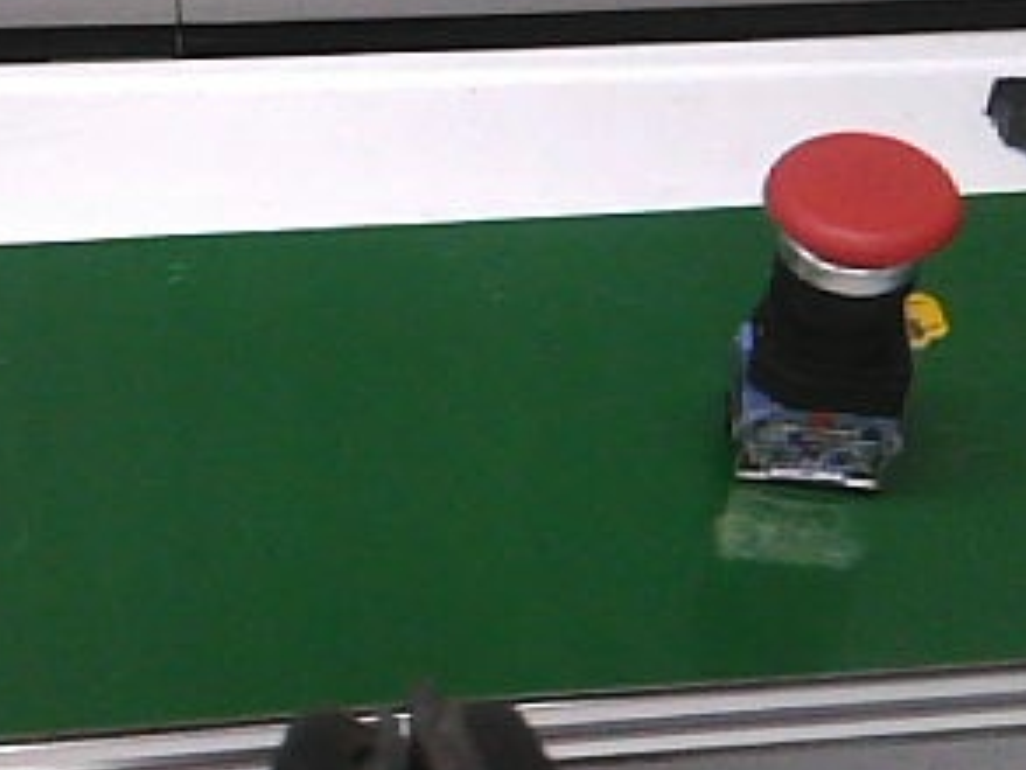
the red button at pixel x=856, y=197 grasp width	0.037 meters
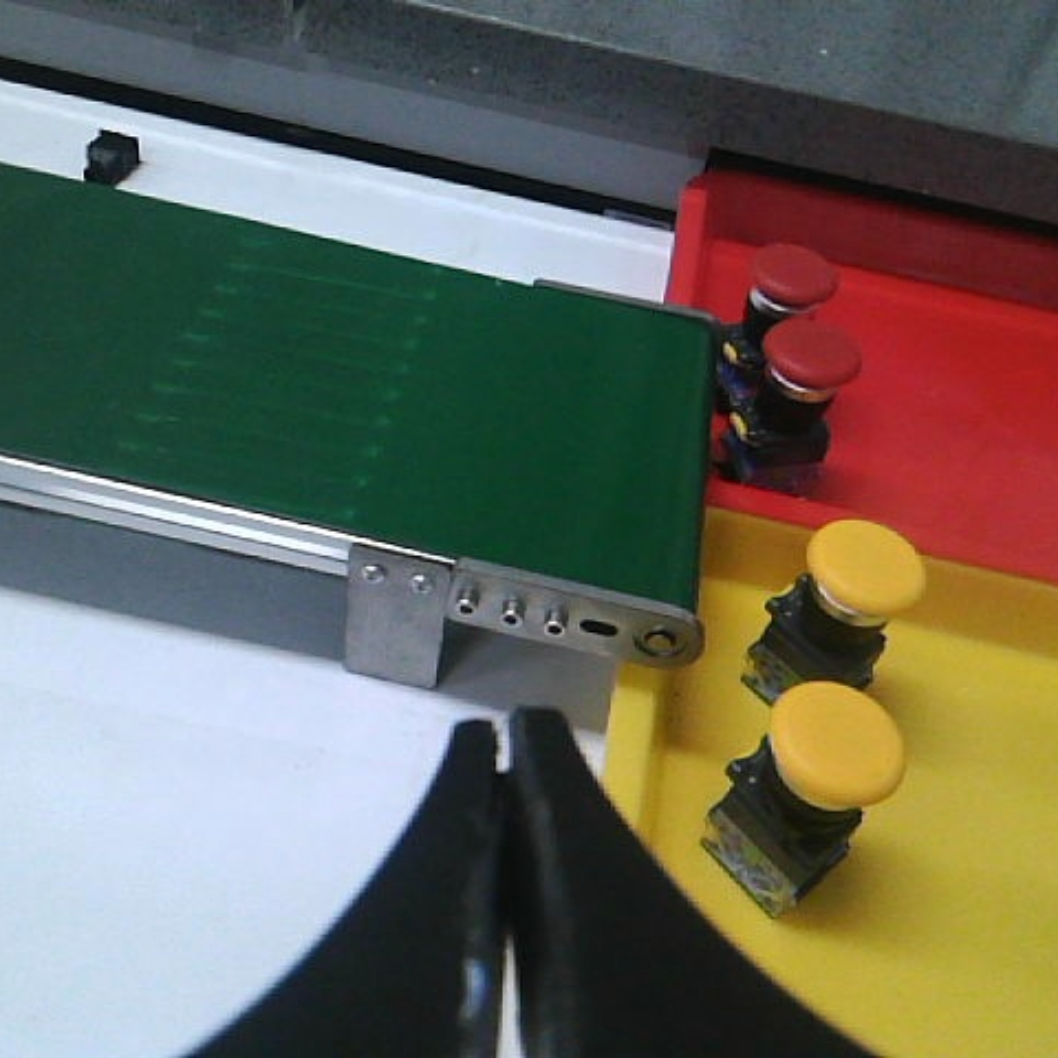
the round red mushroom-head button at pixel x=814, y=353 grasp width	0.037 meters
